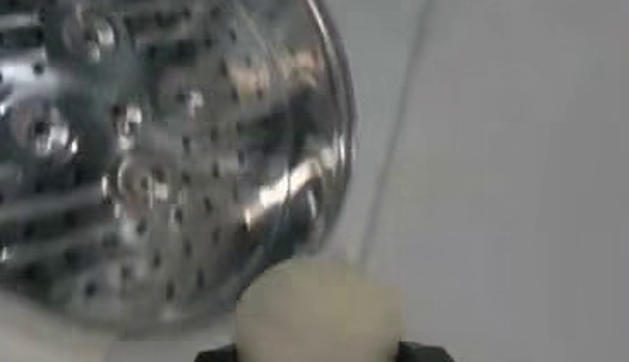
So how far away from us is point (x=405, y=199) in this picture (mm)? Its depth is about 684mm.
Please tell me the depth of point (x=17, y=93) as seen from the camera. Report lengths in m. Its depth is about 0.337m.
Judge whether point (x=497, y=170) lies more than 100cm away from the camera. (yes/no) no
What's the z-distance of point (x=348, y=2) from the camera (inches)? Point (x=348, y=2) sits about 30.1in away.
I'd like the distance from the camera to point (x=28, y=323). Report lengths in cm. Approximately 44.1cm.
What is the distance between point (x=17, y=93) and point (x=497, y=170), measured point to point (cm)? About 45.9cm.
